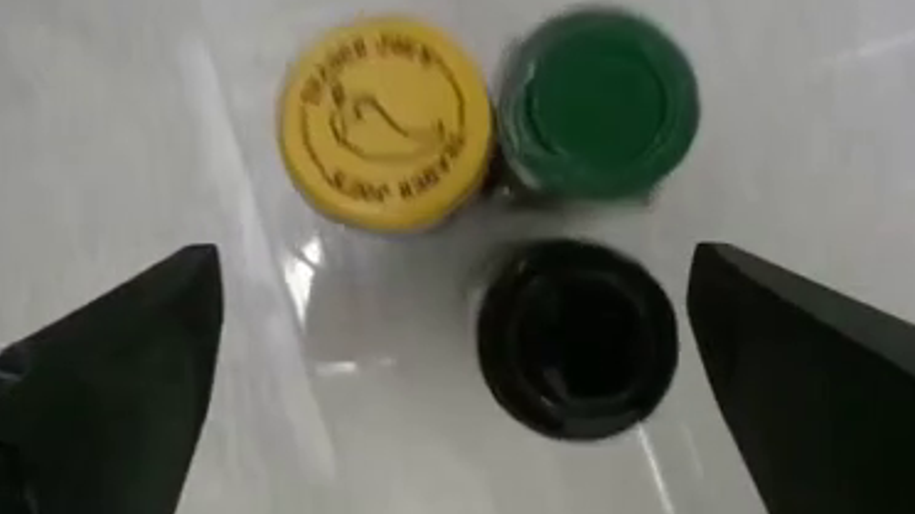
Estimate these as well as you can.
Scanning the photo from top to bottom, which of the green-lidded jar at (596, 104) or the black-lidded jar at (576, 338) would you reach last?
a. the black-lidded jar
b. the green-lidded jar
a. the black-lidded jar
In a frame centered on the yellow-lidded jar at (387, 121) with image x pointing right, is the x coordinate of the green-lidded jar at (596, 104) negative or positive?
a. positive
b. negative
a. positive
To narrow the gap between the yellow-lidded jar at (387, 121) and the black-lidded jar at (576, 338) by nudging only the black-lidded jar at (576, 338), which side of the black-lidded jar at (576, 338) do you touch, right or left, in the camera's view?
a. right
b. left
a. right
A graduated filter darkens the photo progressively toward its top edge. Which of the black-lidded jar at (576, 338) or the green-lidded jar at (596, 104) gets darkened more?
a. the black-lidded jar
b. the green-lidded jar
b. the green-lidded jar
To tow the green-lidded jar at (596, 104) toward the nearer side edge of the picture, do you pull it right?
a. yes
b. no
a. yes
